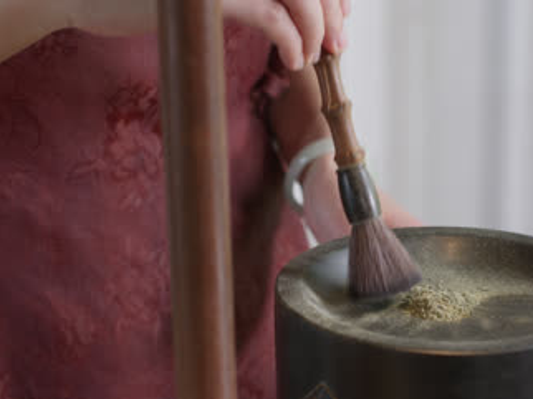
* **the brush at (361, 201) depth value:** 68.9 cm
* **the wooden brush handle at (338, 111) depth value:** 66.7 cm
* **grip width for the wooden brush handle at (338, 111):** 1.4 cm
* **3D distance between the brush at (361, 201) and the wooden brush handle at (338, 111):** 5.4 cm
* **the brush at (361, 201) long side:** 13.6 cm
